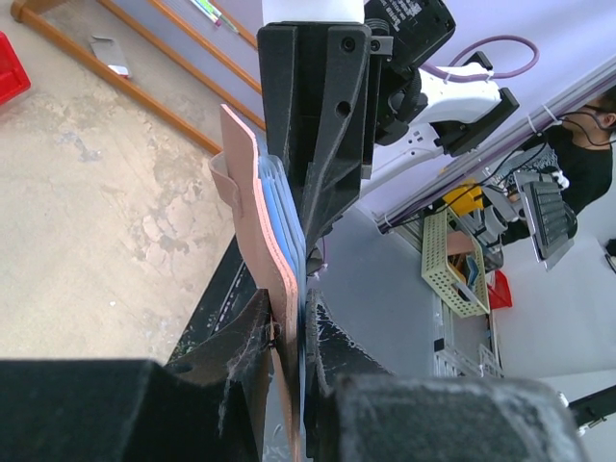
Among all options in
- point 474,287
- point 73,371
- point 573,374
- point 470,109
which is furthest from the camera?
point 573,374

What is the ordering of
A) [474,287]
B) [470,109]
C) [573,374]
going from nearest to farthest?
[470,109], [474,287], [573,374]

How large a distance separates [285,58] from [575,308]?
3.387 metres

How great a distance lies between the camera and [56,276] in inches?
17.38

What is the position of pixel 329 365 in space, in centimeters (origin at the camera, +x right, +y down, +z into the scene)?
(0.3, 2.6, 7.5)

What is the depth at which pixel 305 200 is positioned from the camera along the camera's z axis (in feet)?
0.625

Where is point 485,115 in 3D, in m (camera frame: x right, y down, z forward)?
(0.234, -0.160, 0.503)

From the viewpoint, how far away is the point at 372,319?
0.797 meters

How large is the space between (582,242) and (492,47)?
3102 millimetres

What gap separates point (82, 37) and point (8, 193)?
348 millimetres

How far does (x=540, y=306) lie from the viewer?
3059mm

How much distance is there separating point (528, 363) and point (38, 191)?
10.889ft

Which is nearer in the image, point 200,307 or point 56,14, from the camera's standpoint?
point 200,307

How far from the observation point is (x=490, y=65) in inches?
19.37

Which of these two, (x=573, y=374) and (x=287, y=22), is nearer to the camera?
(x=287, y=22)

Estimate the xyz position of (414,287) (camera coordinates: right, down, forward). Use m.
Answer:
(0.265, 0.138, 0.976)

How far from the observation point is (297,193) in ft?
0.731

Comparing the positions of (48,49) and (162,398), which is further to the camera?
(48,49)

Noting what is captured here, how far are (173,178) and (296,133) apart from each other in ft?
1.551

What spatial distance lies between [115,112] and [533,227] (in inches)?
29.99

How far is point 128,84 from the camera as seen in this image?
0.633 metres

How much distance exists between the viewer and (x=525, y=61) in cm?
69.3

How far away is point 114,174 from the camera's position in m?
0.558
